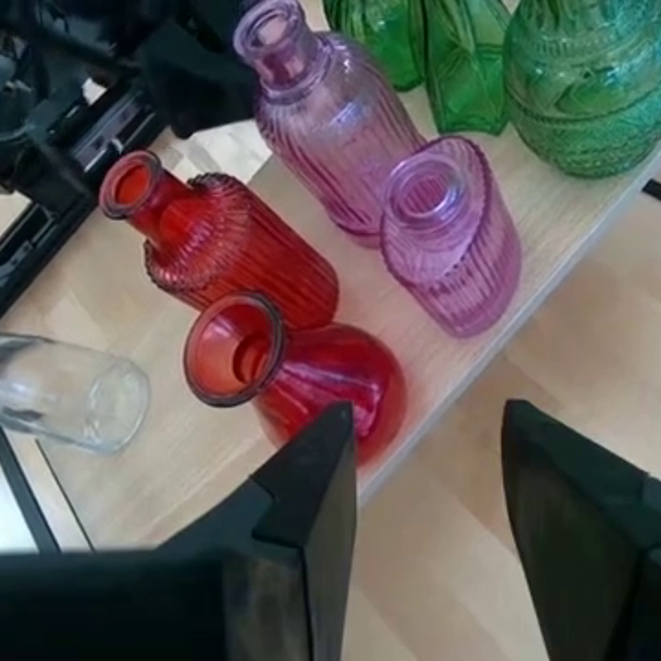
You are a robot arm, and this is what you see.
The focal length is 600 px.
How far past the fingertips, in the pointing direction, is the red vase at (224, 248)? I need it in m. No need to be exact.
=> The axial distance from the jaws to the red vase at (224, 248) is 0.15m.
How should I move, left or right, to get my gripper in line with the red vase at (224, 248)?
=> Compared with the jaws, the red vase at (224, 248) is off to the left.
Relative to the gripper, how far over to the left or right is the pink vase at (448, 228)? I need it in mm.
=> To line the gripper up with the pink vase at (448, 228), it needs to move 21mm right.
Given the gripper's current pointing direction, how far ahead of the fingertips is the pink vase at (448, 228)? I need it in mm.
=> Ignoring sideways offset, the pink vase at (448, 228) is ahead of the fingertips along the approach axis by 129mm.
